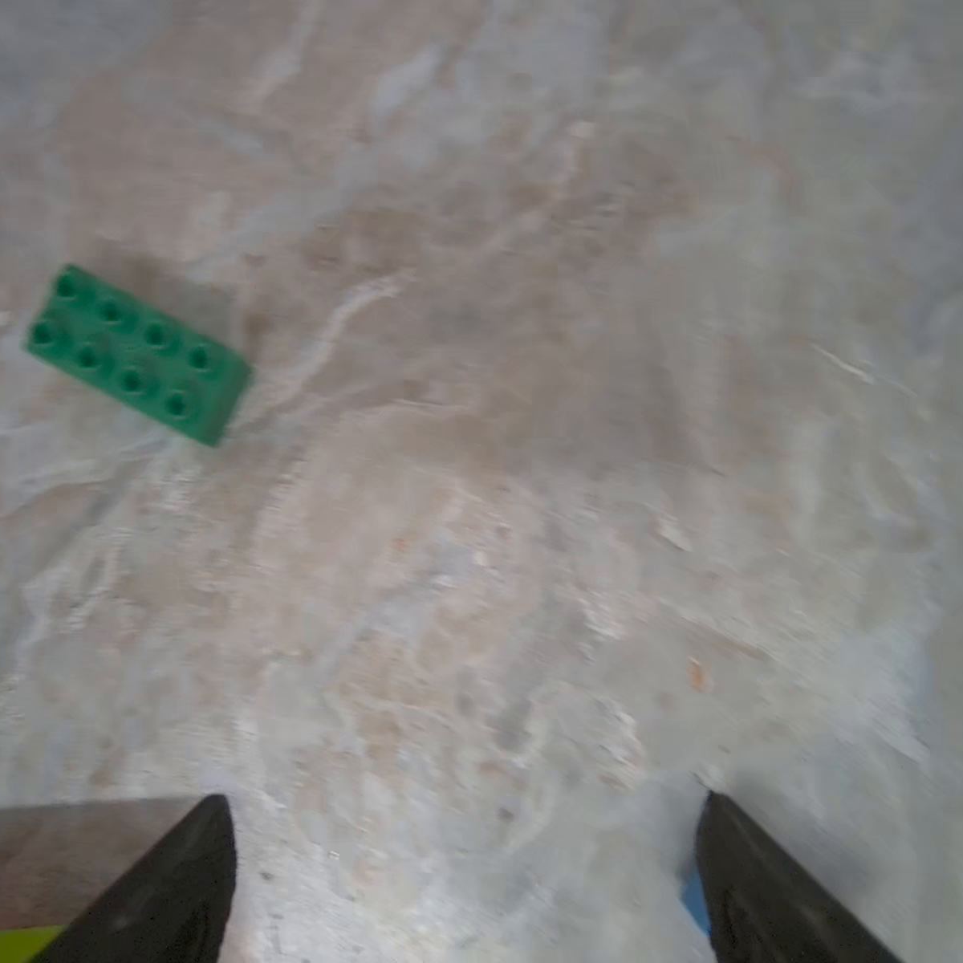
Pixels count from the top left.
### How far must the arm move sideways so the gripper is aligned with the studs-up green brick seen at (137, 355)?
The side-to-side move that centers the gripper on the studs-up green brick seen at (137, 355) is 11.0 centimeters to the left.

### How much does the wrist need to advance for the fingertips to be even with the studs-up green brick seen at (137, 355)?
The forward offset of the studs-up green brick seen at (137, 355) from the gripper's fingertips along the approach axis is 12.3 centimeters.

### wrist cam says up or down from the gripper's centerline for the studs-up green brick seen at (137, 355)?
To face the studs-up green brick seen at (137, 355) head-on, the arm should shift in its camera frame up.

